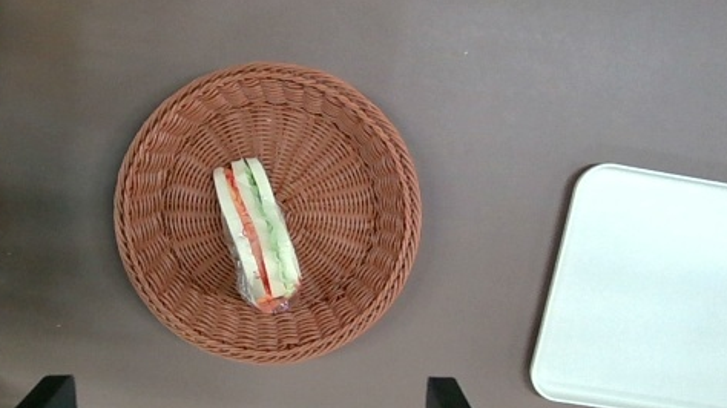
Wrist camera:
Left of the end effector or right of it, where's the basket located at 335,157?
Right

how much further forward from the fingertips to the basket located at 335,157
Roughly is fine. Write numbers in words.
Forty-five centimetres

Distance from the jaw tips to the triangular white-bread sandwich located at 263,252 along the approach axis? Roughly is fine. Write numbers in words.
Thirty-six centimetres

aim check on the triangular white-bread sandwich located at 263,252, tolerance 3.5 centimetres
Yes or no?
No

